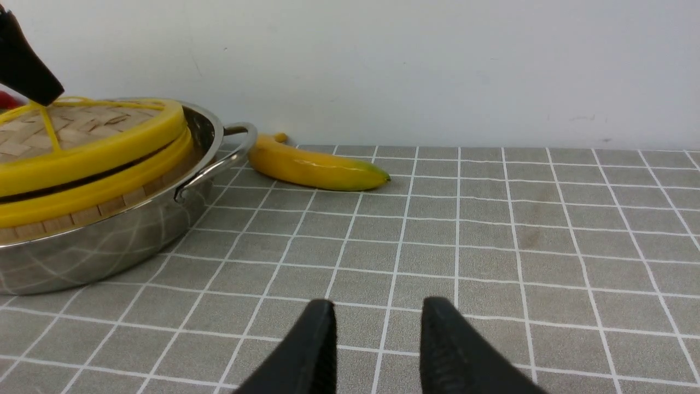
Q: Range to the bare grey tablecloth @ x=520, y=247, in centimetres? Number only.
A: 41.8
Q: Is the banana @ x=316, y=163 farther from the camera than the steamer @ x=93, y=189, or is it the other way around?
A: banana
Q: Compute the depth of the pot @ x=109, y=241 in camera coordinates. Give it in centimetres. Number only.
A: 37.5
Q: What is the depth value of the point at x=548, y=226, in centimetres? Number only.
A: 44.0
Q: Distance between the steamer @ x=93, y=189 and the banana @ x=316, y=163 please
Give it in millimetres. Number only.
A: 203
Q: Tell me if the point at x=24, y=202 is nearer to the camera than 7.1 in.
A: no
